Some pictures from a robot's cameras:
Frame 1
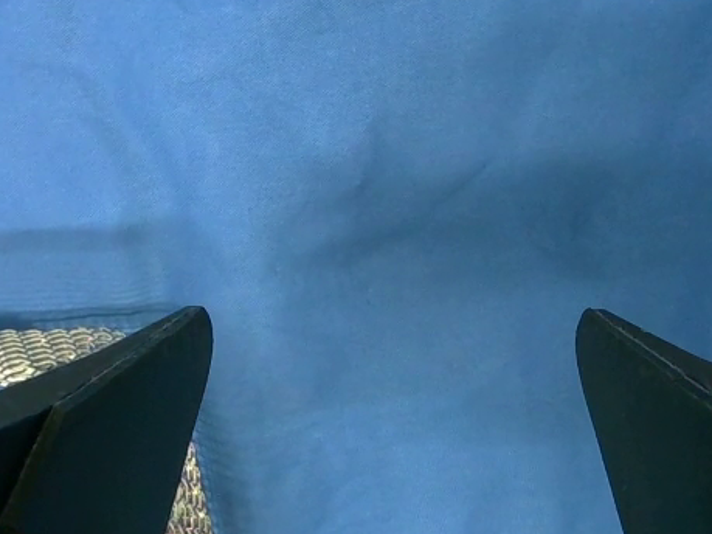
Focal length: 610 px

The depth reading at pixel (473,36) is 174 millimeters.
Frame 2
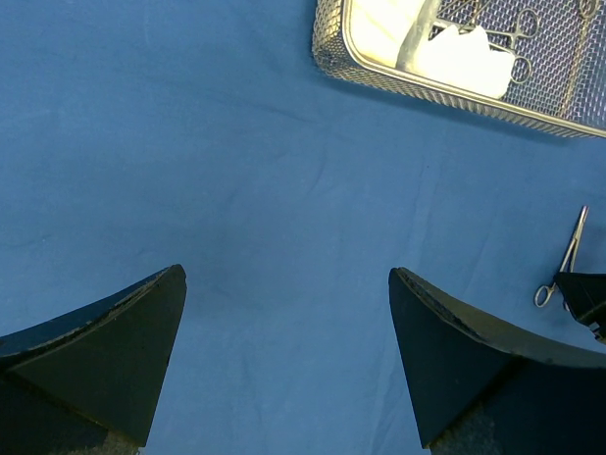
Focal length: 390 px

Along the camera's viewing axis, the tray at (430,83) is 289 millimeters out.
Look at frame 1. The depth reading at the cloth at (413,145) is 186 millimeters.
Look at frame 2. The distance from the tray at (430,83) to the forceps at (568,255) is 347 millimeters.
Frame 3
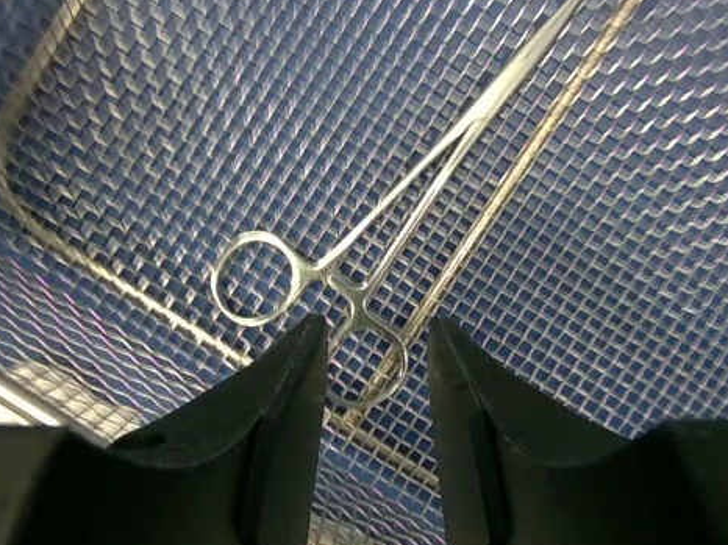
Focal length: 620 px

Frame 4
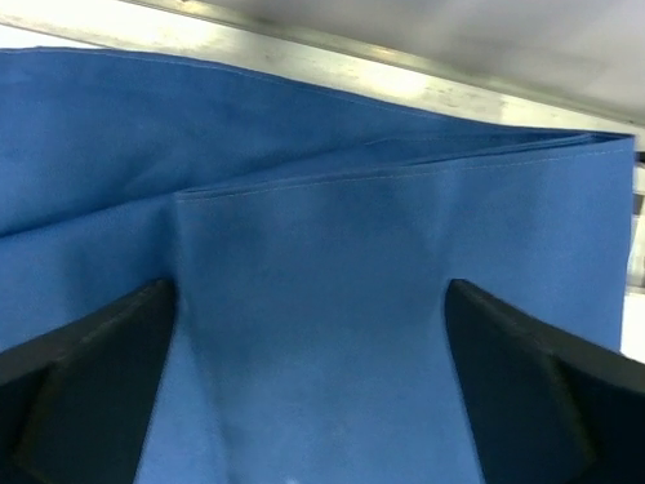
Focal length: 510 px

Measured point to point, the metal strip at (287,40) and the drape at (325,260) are 76 millimeters apart.
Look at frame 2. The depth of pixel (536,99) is 415 millimeters.
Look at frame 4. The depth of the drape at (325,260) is 153 millimeters.
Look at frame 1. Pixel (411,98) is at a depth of 182 millimeters.
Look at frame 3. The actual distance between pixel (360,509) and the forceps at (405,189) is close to 107 millimeters.
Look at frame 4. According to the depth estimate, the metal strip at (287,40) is 168 millimeters from the camera.
